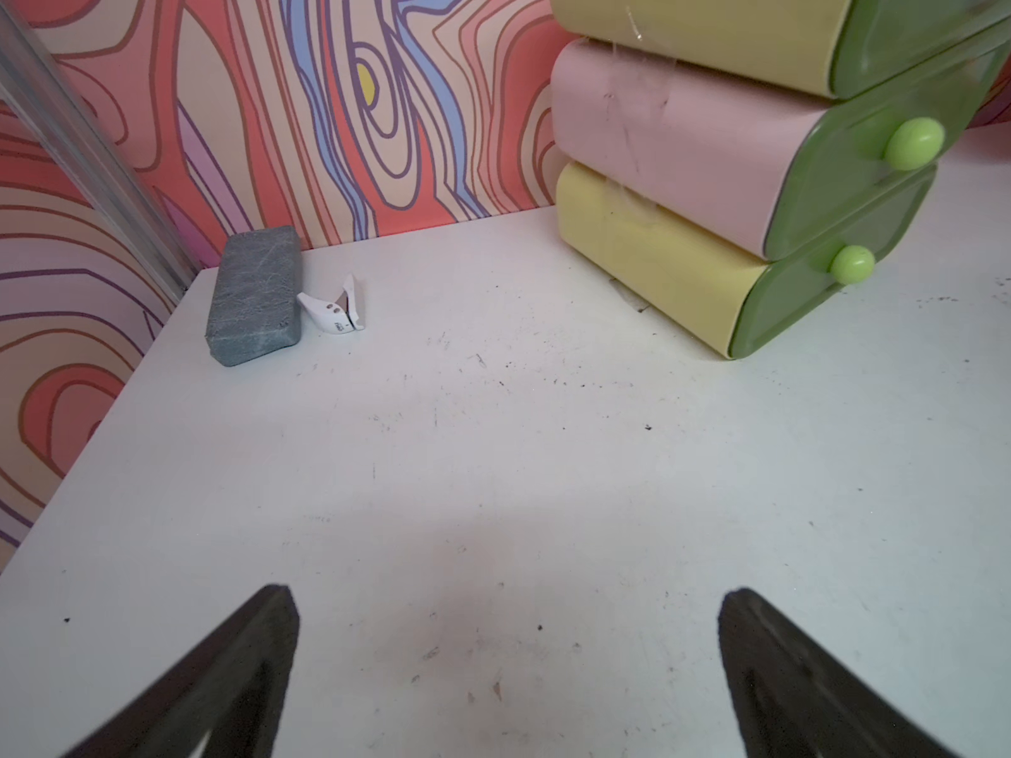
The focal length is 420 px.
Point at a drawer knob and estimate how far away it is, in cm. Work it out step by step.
Location: (916, 143)
Edges: (898, 127), (931, 160)
Size in pixels = √((931 − 898)² + (160 − 127)²) = 47 px
Real size ≈ 2.5 cm
Distance from the camera = focal length × real size / size in pixels = 420 × 2.5 / 47 = 22.3 cm
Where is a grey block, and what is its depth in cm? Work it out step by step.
Location: (255, 309)
Edges: (213, 294), (295, 297)
Size in pixels = √((295 − 213)² + (297 − 294)²) = 82 px
Real size ≈ 6.9 cm
Distance from the camera = focal length × real size / size in pixels = 420 × 6.9 / 82 = 35.3 cm
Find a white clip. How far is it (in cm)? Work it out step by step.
Location: (335, 317)
Edges: (311, 318), (357, 301)
Size in pixels = √((357 − 311)² + (318 − 301)²) = 49 px
Real size ≈ 4.0 cm
Distance from the camera = focal length × real size / size in pixels = 420 × 4.0 / 49 = 34.3 cm
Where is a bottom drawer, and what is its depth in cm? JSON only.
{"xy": [735, 298], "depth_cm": 24.8}
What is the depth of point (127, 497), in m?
0.284
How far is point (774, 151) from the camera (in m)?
0.192
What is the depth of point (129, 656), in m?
0.219
